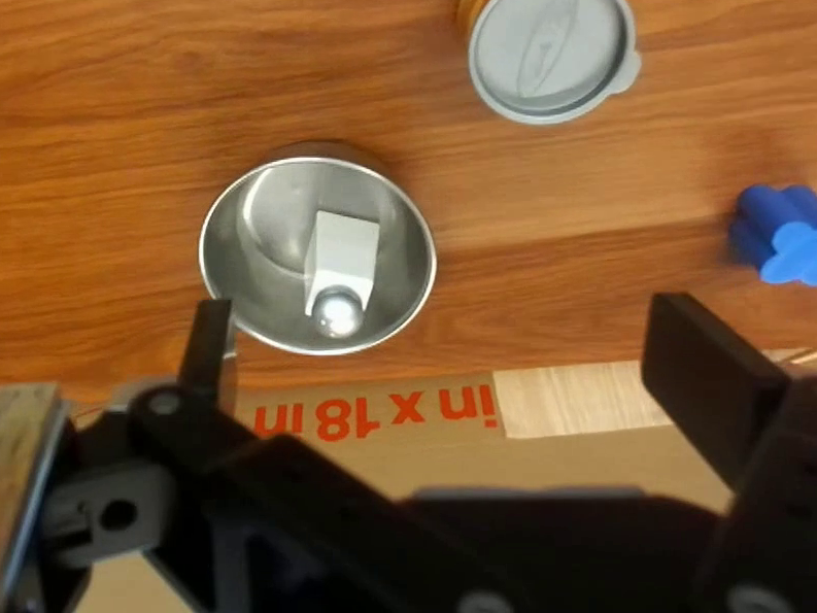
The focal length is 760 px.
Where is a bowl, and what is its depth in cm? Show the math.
Position in the image: (409, 269)
Edge pixels: (317, 157), (317, 354)
Size in pixels = 354 - 157 = 197 px
Physical size ≈ 10.6 cm
Distance = focal length · physical size / size in pixels = 760 · 10.6 / 197 = 40.9 cm
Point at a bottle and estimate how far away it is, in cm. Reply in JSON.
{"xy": [342, 256], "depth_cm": 38.4}
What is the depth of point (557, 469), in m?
0.446
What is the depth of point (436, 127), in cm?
38.6
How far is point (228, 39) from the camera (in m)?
0.370
